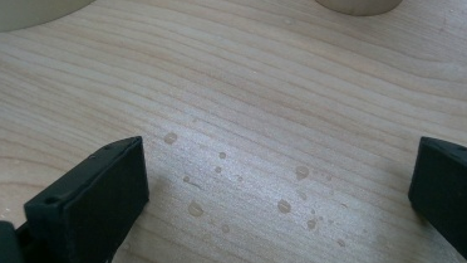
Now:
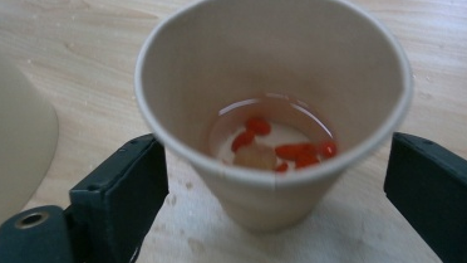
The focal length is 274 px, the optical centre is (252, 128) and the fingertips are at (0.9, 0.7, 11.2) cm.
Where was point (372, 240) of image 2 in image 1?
[453, 30]
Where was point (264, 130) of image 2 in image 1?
out of view
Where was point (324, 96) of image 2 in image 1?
out of view
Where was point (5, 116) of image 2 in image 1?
out of view
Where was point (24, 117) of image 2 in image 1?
out of view
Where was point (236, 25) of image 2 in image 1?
out of view
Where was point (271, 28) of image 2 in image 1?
out of view
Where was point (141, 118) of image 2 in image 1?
out of view
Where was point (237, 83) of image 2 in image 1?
out of view
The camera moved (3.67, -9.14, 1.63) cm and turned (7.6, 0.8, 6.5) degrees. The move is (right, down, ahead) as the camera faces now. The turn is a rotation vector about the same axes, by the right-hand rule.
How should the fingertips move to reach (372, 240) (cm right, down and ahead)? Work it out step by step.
Same point in image 1: (453, 30)
Lens distortion: small
With the camera's turn undone = (453, 30) rotated by (-7.6, -0.8, -6.5) degrees = (429, 50)
Shift in y = 50 − 240 = -190 px
Pixels from centre = 50 − 128 = -78 px
Depth = (focal length × move down − pixels from centre × move ahead) ÷ shift = (274 × (-9.14) − (-78) × 1.63) ÷ (-190) = (-2504.36 − (-127.14)) ÷ (-190) = -2377.22 ÷ (-190) = 12.5 cm
Right of the camera = (x − centre x) × depth ÷ focal length = (372 − 252) × 12.5 ÷ 274 = 5.5 cm
Down from the camera = (y − centre y) × depth ÷ focal length = (240 − 128) × 12.5 ÷ 274 = 5.1 cm
Offset = (right, down, depth) − fingertips = (5.5, 5.1, 12.5) − (0.9, 0.7, 11.2) = (4.6, 4.4, 1.3) cm
Between the fingers? no
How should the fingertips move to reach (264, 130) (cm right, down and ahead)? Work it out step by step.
Same point in image 1: out of view, so can't triangulate
Depth ≈ 14.7 cm
Right of the camera = (x − centre x) × depth ÷ focal length = (264 − 252) × 14.7 ÷ 274 = 0.6 cm
Down from the camera = (y − centre y) × depth ÷ focal length = (130 − 128) × 14.7 ÷ 274 = 0.1 cm
Offset = (right, down, depth) − fingertips = (0.6, 0.1, 14.7) − (0.9, 0.7, 11.2) = (-0.3, -0.6, 3.5) cm
Between the fingers? no
